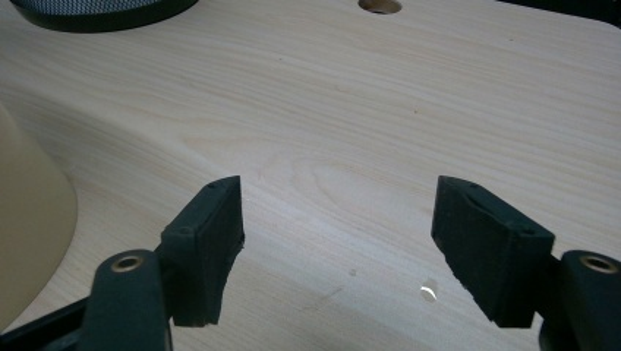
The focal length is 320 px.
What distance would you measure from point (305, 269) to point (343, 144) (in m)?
0.091

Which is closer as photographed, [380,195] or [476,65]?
[380,195]

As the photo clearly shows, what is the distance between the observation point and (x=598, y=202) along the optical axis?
7.44 inches

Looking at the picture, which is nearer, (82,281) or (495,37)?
(82,281)

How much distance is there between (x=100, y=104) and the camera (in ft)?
0.754

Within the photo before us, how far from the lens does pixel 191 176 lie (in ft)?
0.626

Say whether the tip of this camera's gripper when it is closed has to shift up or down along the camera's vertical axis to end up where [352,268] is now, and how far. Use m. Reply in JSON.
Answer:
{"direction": "down", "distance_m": 0.039}

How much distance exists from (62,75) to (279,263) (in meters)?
0.239

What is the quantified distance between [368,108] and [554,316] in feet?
0.627

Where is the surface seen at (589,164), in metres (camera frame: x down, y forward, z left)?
(-0.007, 0.209, -0.185)

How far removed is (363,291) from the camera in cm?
14.9

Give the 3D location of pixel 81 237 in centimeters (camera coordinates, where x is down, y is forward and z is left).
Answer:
(3.2, 16.2, 11.7)

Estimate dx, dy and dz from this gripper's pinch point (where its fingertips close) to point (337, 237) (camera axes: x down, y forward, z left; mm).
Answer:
(26, 55, -6)

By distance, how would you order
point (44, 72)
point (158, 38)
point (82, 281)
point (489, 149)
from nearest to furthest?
point (82, 281) < point (489, 149) < point (44, 72) < point (158, 38)

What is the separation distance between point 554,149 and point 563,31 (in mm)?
208

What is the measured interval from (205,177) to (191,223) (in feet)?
0.409

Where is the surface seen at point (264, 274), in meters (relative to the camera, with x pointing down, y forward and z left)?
(0.048, 0.153, 0.022)

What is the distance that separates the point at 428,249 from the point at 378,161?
6.4 centimetres

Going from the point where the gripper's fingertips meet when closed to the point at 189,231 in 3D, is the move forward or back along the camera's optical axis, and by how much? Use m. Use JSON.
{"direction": "back", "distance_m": 0.045}

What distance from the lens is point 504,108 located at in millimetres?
245

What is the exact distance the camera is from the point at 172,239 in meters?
0.066

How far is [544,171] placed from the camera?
8.00 inches

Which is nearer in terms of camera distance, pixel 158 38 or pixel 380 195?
pixel 380 195

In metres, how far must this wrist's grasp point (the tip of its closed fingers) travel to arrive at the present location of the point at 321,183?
0.078

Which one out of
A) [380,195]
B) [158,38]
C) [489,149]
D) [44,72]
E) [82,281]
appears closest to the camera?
[82,281]

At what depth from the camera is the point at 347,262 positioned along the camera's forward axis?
6.24 inches

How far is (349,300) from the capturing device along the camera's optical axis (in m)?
0.147
